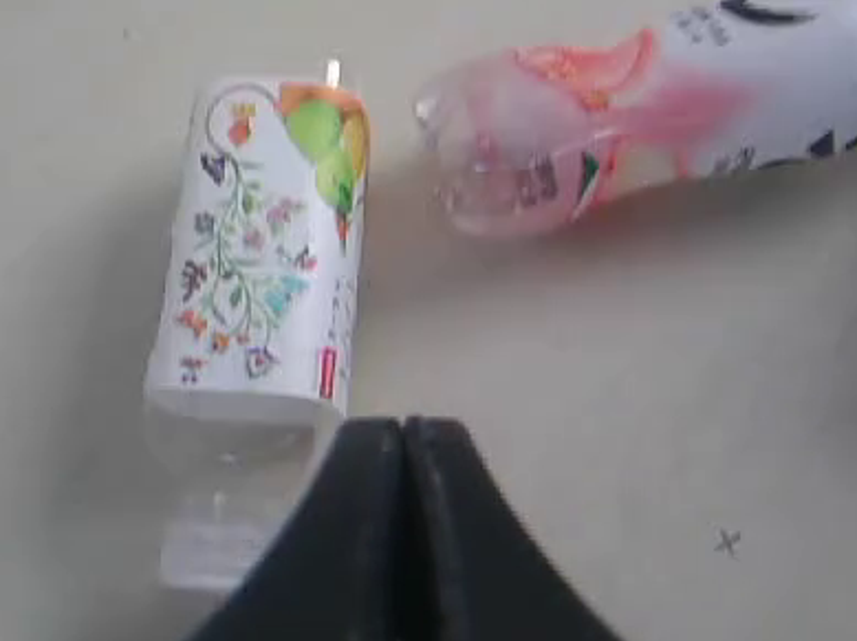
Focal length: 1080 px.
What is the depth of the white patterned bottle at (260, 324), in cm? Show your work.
True span ~ 6.2 cm
Edge pixels: (160, 316), (354, 332)
Span in pixels = sqrt((354 - 160)**2 + (332 - 316)**2) = 195 px
Depth = focal length * true span / span in pixels = 1080 * 6.2 / 195 = 34.3 cm
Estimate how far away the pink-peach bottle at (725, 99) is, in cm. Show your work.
True span ~ 5.8 cm
Edge pixels: (701, 6), (744, 170)
Span in pixels = sqrt((744 - 701)**2 + (170 - 6)**2) = 170 px
Depth = focal length * true span / span in pixels = 1080 * 5.8 / 170 = 36.8 cm
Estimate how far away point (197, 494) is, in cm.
34.1
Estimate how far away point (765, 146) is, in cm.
36.5
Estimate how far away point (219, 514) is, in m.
0.334
